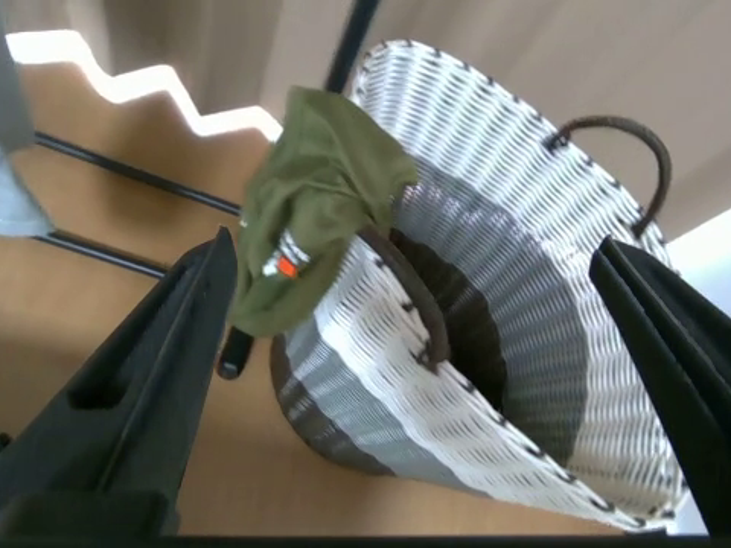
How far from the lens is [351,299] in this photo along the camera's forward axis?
0.43 meters

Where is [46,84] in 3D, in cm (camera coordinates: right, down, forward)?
(-50.8, -30.2, 79.7)

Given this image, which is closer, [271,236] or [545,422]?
[271,236]

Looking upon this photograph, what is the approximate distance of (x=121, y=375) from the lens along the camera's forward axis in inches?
4.41

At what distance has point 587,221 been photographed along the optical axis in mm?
588

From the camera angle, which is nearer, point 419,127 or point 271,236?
point 271,236

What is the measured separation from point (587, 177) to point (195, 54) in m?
0.62

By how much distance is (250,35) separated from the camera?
0.75 meters

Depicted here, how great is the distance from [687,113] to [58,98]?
101.4cm

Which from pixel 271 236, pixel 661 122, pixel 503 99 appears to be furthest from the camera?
pixel 661 122

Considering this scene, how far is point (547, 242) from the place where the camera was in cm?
64.7

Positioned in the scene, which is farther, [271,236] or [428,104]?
[428,104]

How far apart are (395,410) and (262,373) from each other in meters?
0.33

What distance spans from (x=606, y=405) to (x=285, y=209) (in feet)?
1.40

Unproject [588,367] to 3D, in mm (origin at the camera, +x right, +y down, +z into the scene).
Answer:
(277, 116, 600)

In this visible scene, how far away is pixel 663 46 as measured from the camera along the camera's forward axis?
0.69 m

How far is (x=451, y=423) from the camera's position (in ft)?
1.41

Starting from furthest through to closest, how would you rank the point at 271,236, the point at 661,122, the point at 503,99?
1. the point at 661,122
2. the point at 503,99
3. the point at 271,236

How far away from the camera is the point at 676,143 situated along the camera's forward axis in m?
0.83

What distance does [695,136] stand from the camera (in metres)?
0.82

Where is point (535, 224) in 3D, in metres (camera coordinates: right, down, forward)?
(0.225, -0.065, 0.647)

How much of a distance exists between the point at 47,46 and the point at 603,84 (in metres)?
0.90

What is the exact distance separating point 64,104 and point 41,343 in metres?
0.39
